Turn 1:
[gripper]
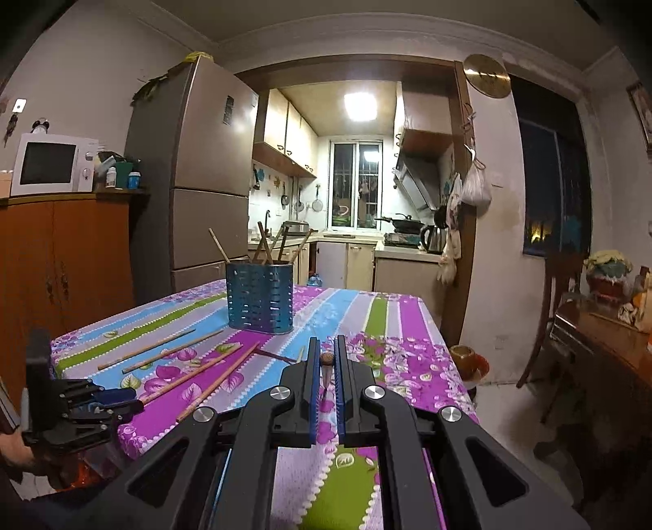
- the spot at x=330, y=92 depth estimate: 2.0m
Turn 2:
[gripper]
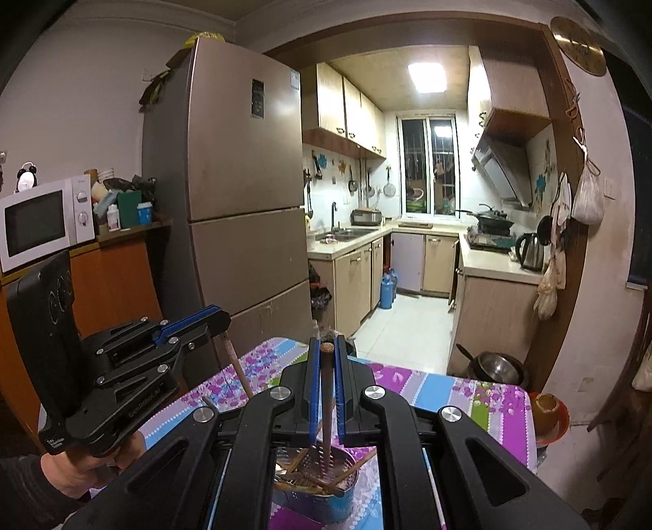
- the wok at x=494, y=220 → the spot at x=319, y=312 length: 1.5m
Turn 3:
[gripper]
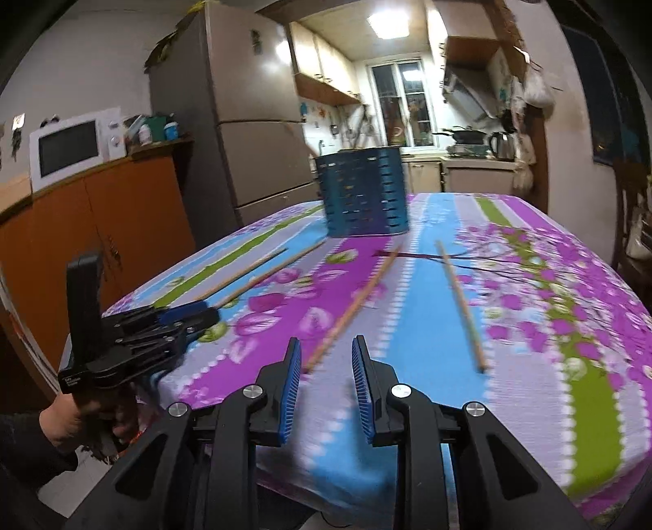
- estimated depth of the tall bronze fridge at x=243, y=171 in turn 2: 0.8m
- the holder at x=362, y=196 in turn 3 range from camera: 0.4m
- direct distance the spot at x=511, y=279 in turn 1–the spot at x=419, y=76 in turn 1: 1.5m
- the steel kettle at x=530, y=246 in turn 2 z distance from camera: 1.1m
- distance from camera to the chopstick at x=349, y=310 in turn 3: 0.2m
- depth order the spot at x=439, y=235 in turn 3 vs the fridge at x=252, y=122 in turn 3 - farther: the fridge at x=252, y=122 in turn 3
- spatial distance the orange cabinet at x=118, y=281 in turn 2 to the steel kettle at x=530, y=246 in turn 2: 1.9m
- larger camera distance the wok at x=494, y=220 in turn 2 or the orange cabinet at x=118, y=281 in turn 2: the wok
